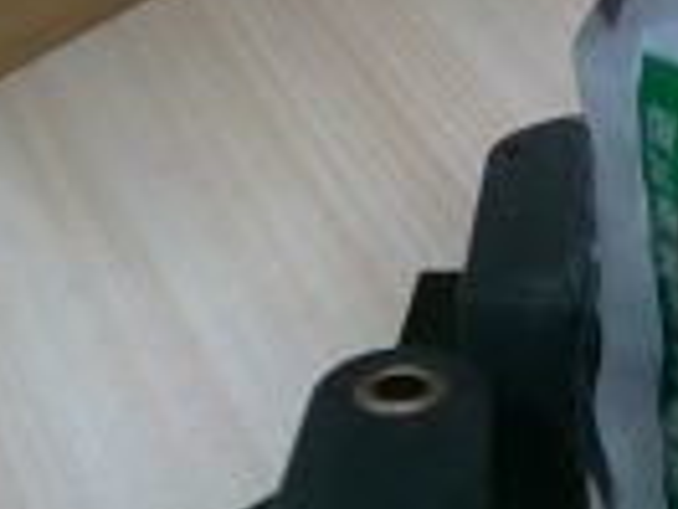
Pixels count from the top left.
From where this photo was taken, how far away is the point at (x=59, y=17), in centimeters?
About 19.1 centimeters
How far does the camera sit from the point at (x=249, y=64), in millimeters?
About 184 millimeters
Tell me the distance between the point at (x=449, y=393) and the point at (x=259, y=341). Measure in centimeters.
About 9.2 centimeters
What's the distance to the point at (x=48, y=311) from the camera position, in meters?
About 0.172 meters
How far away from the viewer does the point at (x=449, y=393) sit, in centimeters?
About 7.0 centimeters
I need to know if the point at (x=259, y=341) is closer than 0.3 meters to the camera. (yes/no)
Yes
